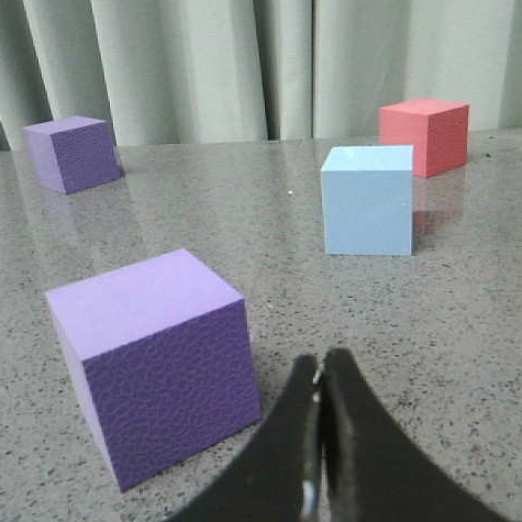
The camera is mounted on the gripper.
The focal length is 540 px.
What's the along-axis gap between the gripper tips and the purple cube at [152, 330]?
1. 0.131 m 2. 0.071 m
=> 2. 0.071 m
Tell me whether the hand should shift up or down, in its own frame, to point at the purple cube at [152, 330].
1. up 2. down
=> 2. down
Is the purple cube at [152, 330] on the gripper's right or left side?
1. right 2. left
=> 2. left
